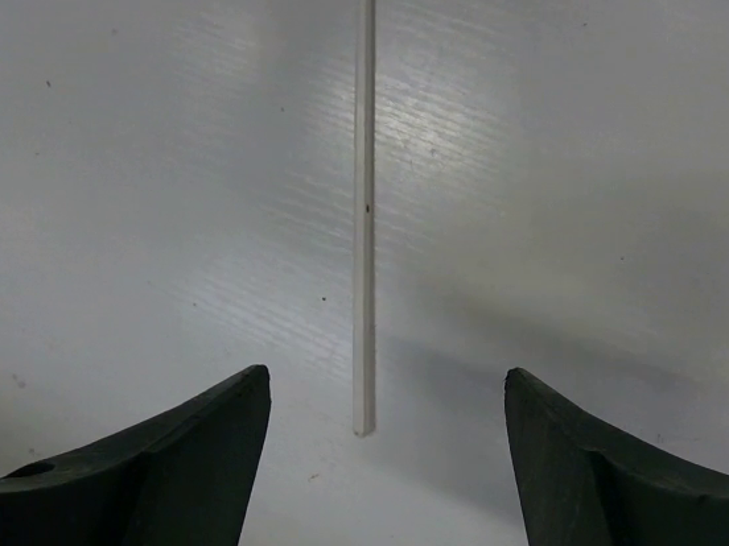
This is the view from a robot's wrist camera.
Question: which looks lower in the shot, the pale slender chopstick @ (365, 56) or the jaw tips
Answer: the jaw tips

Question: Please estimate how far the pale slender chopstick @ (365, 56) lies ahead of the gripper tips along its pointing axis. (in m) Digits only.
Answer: 0.115

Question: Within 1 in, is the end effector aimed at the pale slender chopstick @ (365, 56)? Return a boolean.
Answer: false

